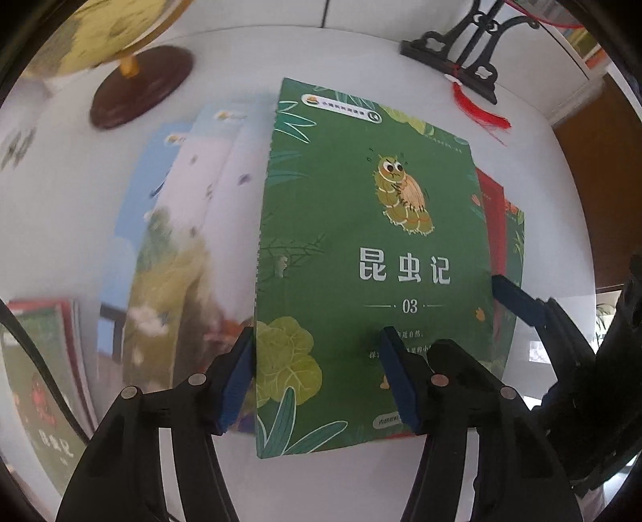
Which is at a greater distance from the camera, the spot at pixel <307, 349> or the spot at pixel <513, 300>?
=> The spot at pixel <513, 300>.
Which is at a greater distance from the camera, the spot at pixel <162, 246> or the spot at pixel <324, 366>?
=> The spot at pixel <162, 246>.
For this image, determine the depth of the spot at pixel <186, 297>.
=> 4.8 inches.
How far does the spot at pixel <341, 403> lie from the point of view of this shot?
=> 4.4 inches.
What's the camera depth reading for the spot at pixel <273, 474>?
=> 5.1 inches.
Give the 3D distance separating the spot at pixel <307, 349> and the spot at pixel <186, 297>.
=> 2.8 inches.
Not the pixel distance, the real one: how far is the spot at pixel <162, 246> from the spot at pixel <513, 300>?
=> 9.7 inches.
I want to know how far the spot at pixel <341, 403> is from the spot at pixel <273, 474>.
=> 3.7 inches.
